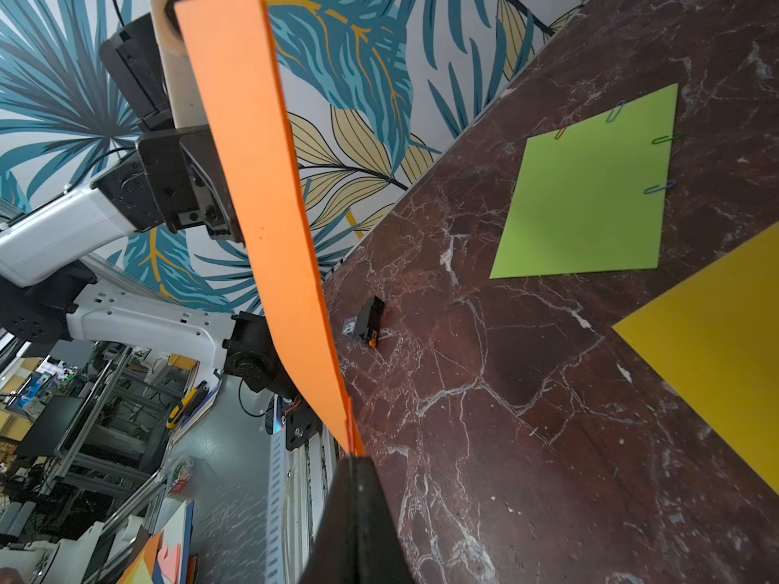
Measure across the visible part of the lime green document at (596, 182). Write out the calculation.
True size: about 15.9 cm
Endpoints: (519, 173), (665, 190)
Size in pixels = sqrt((665 - 519)^2 + (190 - 173)^2) = 147 px
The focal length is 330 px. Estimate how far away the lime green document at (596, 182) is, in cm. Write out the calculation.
Distance from the camera = focal length * true size / size in pixels = 330 * 15.9 / 147 = 35.7 cm
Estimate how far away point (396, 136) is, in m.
0.674
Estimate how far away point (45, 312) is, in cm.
38.8
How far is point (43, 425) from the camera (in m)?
1.814
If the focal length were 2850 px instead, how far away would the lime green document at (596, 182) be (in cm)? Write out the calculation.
Distance from the camera = focal length * true size / size in pixels = 2850 * 15.9 / 147 = 308.3 cm
